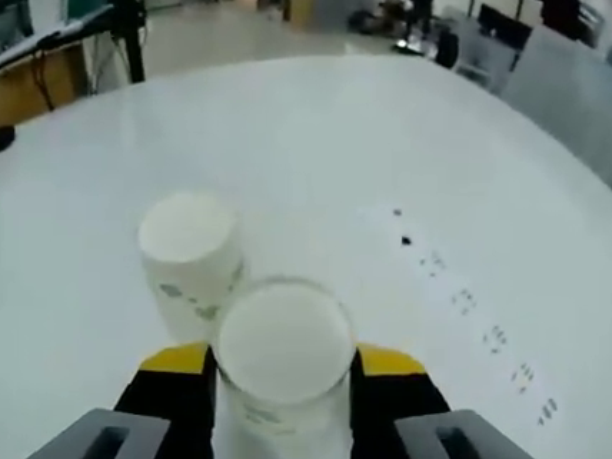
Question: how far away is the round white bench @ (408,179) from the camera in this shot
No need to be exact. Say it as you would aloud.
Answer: Thirteen inches

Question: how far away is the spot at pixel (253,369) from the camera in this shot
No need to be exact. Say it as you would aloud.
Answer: Four inches

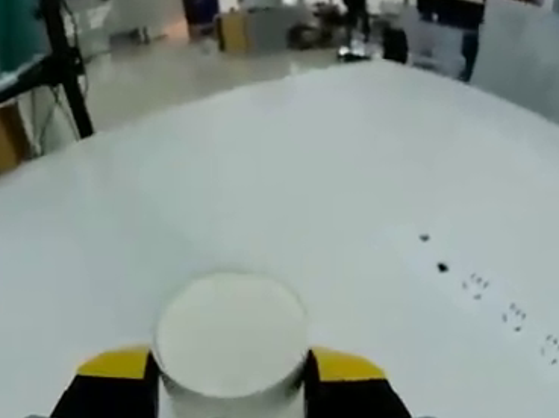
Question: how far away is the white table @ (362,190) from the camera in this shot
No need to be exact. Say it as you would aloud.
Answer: Twelve inches

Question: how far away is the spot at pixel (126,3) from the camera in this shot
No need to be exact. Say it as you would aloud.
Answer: One hundred eighty-five inches

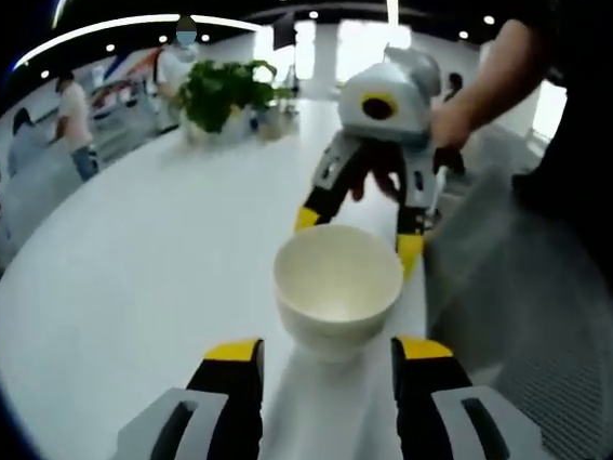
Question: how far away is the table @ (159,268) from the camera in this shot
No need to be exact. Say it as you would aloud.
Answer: Eleven inches

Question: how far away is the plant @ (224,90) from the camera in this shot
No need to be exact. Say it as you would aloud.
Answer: Twenty-two inches

